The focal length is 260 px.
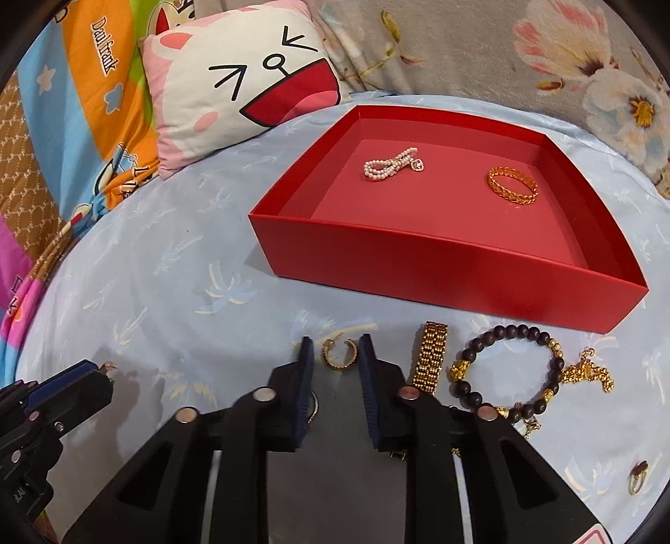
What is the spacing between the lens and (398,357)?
0.405 feet

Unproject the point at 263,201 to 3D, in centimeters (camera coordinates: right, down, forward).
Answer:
(-4.1, -4.5, 13.8)

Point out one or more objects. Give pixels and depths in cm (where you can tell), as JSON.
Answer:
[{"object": "gold ring", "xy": [511, 184]}, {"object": "red tray", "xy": [440, 268], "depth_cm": 11.4}, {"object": "cartoon pillow", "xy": [242, 84], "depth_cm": 29.6}, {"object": "pearl bracelet", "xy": [390, 164]}, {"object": "dark bead bracelet", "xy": [502, 370]}, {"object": "gold band", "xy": [429, 362]}]

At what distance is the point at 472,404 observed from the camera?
0.098 m

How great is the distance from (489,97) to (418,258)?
17.48 inches

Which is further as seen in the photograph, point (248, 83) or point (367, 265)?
point (248, 83)

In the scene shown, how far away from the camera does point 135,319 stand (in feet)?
0.517

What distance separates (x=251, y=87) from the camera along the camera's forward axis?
304mm

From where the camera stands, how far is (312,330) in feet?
0.457

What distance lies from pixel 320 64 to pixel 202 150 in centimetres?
25.0

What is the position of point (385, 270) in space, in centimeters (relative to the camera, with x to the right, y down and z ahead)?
(2.4, -0.6, 12.8)

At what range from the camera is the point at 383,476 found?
88 mm

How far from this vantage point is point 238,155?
327mm

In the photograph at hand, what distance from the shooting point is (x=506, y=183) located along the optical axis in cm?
20.9

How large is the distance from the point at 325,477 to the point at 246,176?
11.57 inches

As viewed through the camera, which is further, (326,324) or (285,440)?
(326,324)

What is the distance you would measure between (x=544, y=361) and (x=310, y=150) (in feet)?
0.696

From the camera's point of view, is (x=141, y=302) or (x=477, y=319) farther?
(x=141, y=302)
